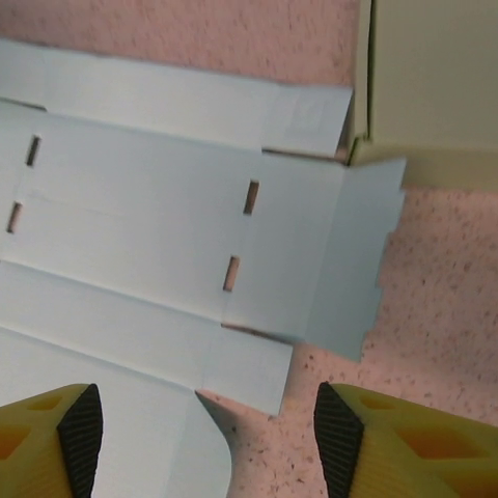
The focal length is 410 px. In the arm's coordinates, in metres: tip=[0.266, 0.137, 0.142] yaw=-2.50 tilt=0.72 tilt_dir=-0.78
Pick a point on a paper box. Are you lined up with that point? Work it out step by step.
Paper box: at (444, 101)
Spot straight below the gripper: (240, 377)
Offset right in the image ≈ 0.107 m
Offset up in the image ≈ 0.131 m
Image right, in the arm's axes = (cos(yaw), sin(yaw)) = (cos(-2.50), sin(-2.50)) = (-0.801, -0.598)
Image up, in the arm's axes = (-sin(yaw), cos(yaw)) = (0.598, -0.801)
Move = offset right × image right + offset up × image up = 0.107 × (-0.801, -0.598) + 0.131 × (0.598, -0.801) = (-0.007, -0.169) m
Target = tip + move = (0.266, 0.137) + (-0.007, -0.169) = (0.259, -0.032) m
Length of the move = √((-0.007)² + (-0.169)²) = 0.169 m
Lined up (within 0.02 m)? 0.169 ≥ 0.02, so no
